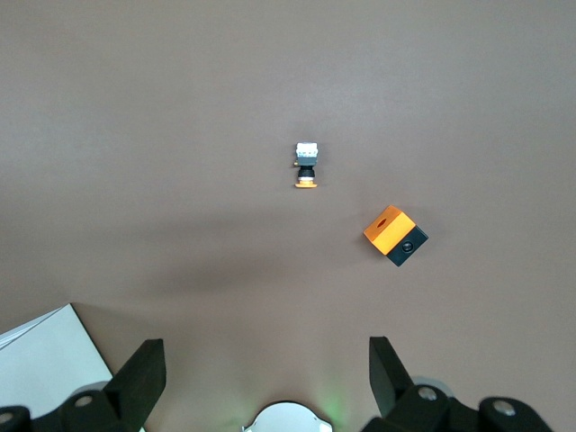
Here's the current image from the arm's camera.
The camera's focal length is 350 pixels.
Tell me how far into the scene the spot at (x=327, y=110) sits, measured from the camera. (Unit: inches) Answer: approx. 23.8 inches
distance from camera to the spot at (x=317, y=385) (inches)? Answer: approx. 27.9 inches
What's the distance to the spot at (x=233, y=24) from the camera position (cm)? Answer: approx. 57.9 centimetres
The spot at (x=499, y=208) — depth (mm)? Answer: approx. 633 millimetres
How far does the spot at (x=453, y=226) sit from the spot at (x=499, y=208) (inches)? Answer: approx. 3.5 inches
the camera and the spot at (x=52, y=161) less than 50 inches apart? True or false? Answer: true
